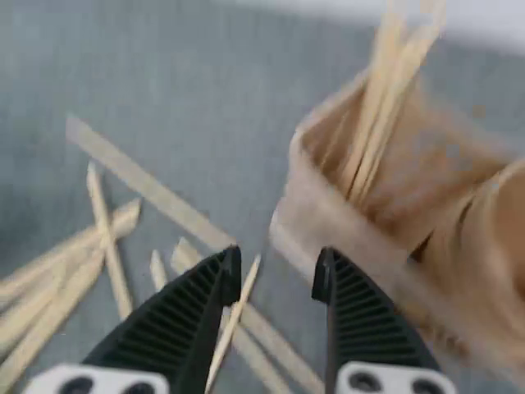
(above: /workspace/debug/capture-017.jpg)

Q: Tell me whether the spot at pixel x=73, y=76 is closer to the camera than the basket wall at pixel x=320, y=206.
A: No.
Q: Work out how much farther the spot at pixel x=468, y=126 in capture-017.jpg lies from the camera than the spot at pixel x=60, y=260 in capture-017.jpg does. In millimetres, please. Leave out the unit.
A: 69
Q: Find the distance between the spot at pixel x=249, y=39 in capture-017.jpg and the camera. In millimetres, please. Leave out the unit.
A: 380
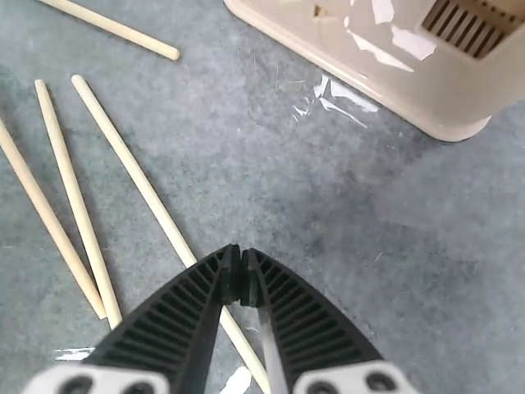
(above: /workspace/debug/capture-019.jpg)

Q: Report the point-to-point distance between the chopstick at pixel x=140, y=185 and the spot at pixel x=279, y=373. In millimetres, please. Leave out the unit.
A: 127
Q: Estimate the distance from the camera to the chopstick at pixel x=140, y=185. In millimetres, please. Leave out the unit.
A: 179
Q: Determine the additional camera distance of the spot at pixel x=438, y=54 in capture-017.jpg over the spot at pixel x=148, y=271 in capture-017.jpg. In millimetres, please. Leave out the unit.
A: 95
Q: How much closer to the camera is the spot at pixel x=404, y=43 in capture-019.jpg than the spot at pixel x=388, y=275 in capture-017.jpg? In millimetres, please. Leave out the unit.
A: 40
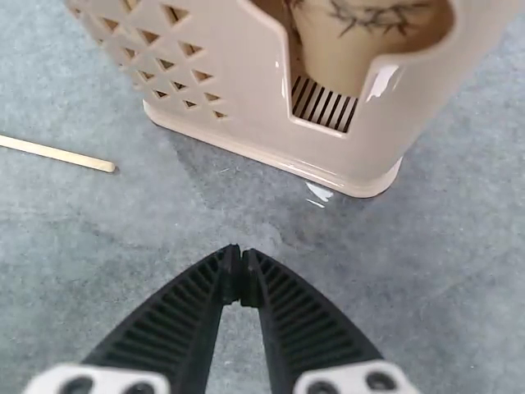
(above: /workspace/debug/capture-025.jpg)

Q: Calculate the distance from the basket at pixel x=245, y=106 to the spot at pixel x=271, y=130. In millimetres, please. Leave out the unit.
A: 18
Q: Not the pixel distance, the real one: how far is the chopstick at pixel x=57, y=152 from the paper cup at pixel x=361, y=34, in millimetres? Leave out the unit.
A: 189
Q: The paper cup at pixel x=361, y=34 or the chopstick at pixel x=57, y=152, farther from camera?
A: chopstick
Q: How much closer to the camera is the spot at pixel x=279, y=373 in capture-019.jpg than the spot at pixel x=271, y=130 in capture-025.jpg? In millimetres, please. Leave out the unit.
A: 82
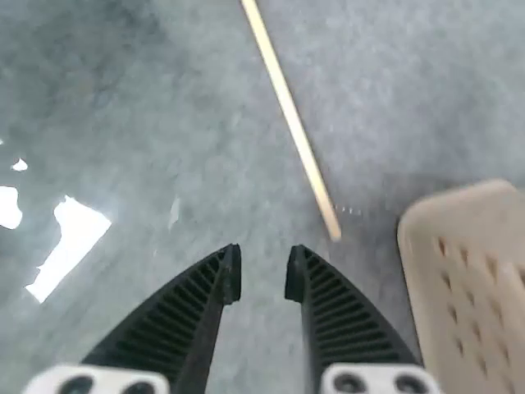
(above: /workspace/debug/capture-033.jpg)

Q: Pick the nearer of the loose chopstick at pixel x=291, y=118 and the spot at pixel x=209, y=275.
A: spot at pixel x=209, y=275
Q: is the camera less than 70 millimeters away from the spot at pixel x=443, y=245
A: No.
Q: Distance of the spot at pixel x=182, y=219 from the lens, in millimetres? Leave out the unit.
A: 187
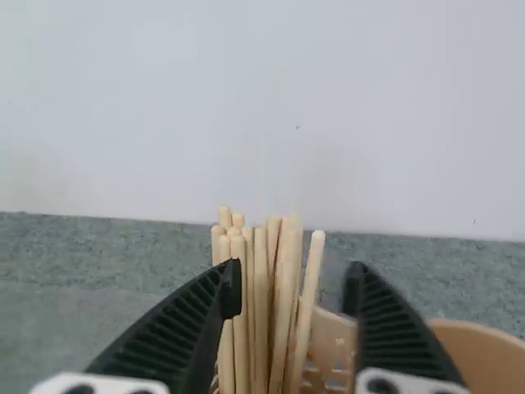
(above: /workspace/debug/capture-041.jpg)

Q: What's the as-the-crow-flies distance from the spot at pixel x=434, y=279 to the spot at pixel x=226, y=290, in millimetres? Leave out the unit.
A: 347
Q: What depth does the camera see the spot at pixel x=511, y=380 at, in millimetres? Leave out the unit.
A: 114
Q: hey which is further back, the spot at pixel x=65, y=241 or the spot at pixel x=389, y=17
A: spot at pixel x=65, y=241
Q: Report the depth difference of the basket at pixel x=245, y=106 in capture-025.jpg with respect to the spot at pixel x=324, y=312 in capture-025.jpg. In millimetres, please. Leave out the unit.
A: 54
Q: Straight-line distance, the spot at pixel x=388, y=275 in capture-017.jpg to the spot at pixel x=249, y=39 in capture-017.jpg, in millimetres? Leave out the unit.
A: 297
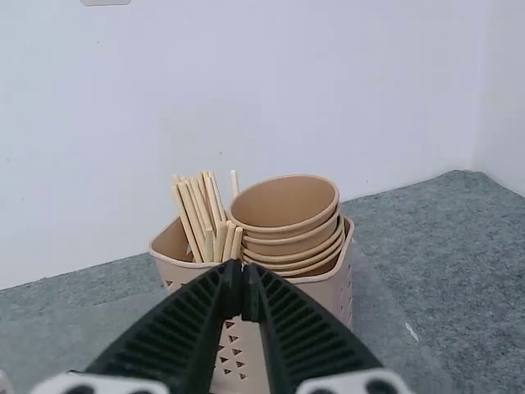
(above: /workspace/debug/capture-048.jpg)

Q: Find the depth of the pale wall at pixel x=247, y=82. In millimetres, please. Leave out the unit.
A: 496
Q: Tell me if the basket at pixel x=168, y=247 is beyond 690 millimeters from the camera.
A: No.
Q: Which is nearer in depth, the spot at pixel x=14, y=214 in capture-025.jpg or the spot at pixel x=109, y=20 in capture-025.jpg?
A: spot at pixel x=109, y=20 in capture-025.jpg
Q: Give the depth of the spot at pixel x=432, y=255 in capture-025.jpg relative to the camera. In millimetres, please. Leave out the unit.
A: 183
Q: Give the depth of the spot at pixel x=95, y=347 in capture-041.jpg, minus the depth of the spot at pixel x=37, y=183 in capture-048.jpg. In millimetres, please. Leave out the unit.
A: -183
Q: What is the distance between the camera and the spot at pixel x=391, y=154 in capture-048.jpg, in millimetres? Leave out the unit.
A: 615
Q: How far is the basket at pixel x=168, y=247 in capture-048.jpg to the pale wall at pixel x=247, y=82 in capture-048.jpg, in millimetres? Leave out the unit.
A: 286
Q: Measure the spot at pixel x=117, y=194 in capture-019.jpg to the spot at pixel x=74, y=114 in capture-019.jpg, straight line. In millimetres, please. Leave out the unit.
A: 47
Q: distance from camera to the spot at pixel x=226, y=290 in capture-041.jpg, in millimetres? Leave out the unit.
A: 116
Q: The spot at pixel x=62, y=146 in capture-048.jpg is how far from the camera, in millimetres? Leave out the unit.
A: 469
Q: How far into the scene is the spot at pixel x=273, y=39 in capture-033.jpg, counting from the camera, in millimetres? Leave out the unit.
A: 188
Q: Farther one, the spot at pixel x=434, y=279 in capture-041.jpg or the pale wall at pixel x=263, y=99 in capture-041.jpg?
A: spot at pixel x=434, y=279 in capture-041.jpg
